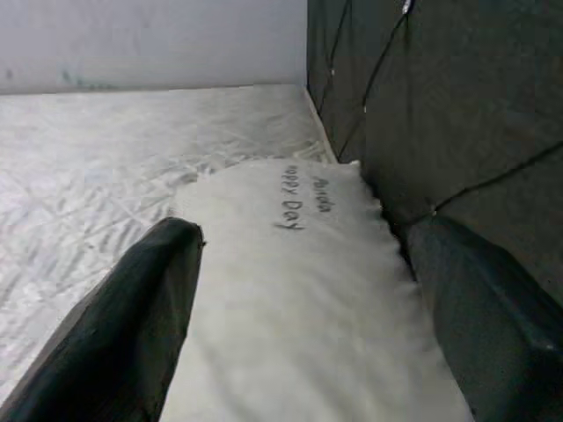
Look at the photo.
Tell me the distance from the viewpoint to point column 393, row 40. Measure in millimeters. 471 millimeters
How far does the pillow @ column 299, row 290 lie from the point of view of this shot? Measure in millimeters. 333 millimeters
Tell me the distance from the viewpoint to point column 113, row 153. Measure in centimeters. 90.1 centimeters
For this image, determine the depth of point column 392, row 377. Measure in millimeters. 267 millimeters
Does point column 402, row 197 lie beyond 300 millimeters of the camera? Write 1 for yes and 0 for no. 1
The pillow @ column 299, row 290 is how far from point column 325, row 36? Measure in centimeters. 76.7 centimeters
